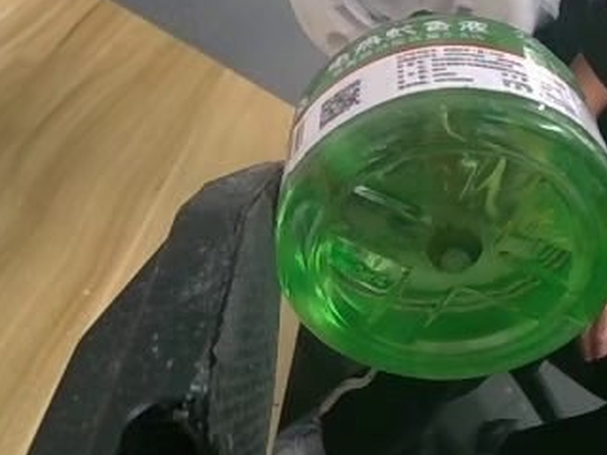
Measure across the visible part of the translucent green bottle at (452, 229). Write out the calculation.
Real span ≈ 4.8 cm
Opposite edges: (452, 18), (452, 377)
Apparent span = 377 − 18 = 359 px
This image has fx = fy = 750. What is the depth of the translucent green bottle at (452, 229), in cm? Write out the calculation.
Depth = focal length × real span / apparent span = 750 × 4.8 / 359 = 10.0 cm
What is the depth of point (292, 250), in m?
0.097
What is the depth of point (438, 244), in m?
0.095
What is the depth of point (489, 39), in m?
0.099
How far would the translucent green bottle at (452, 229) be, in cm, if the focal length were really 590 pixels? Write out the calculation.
Depth = focal length × real span / apparent span = 590 × 4.8 / 359 = 7.9 cm
